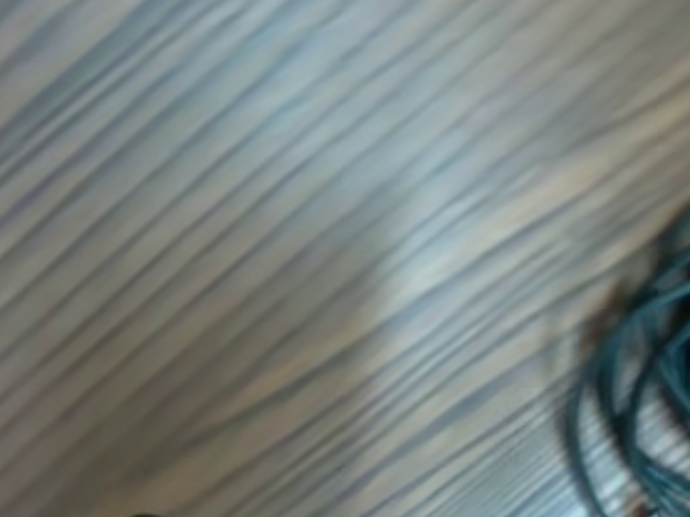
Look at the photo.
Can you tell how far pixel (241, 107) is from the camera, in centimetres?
Its depth is about 21.3cm.

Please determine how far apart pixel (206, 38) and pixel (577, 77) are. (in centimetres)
Close to 9.8cm.

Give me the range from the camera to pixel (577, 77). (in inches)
That's 8.5in.

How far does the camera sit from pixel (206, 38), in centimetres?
That's 21.2cm.

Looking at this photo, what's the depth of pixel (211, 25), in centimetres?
Around 21.2cm.

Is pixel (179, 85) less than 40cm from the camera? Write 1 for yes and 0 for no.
1

